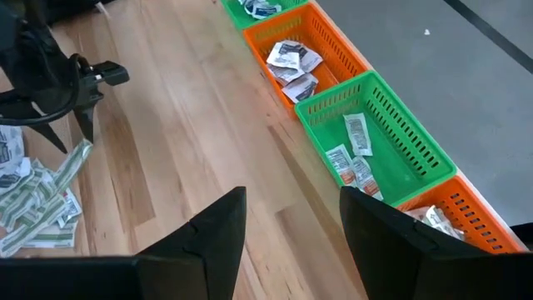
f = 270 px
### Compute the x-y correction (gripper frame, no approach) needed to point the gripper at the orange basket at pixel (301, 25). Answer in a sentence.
It needs 0.033m to the right and 0.090m up.

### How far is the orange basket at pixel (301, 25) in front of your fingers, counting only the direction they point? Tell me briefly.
0.357m or so.

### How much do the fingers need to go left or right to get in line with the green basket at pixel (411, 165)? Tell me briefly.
Estimate: 0.156m to the right.

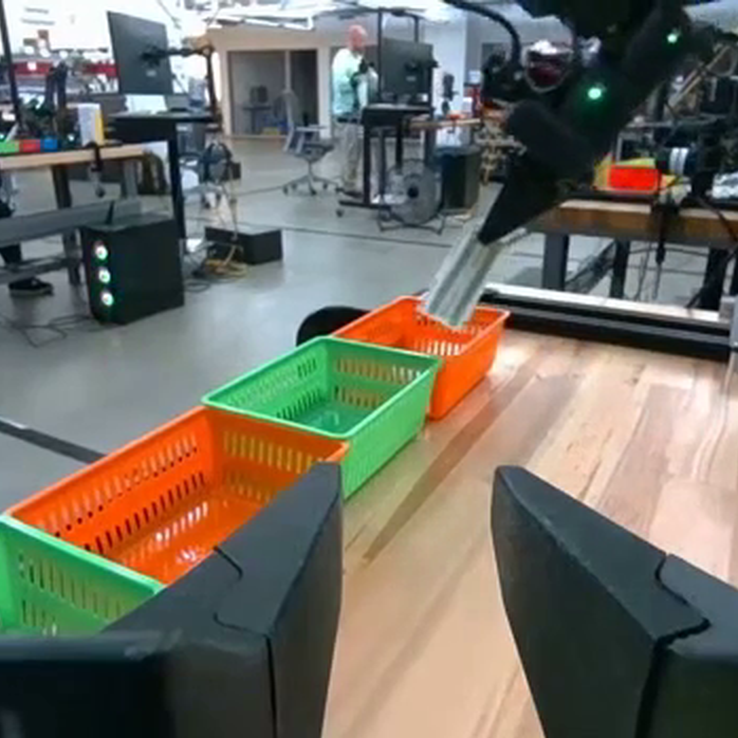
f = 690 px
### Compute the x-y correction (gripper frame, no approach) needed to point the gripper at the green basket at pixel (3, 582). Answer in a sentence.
It needs 0.182m to the left and 0.141m down.

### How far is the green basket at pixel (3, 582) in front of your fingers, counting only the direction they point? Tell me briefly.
0.173m or so.

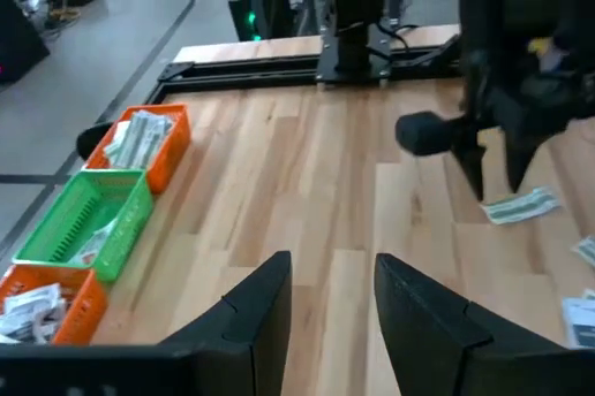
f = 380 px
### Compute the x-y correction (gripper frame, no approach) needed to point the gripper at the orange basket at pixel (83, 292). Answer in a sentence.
It needs 0.243m to the left and 0.159m down.

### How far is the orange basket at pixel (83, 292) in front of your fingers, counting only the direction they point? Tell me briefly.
0.239m or so.

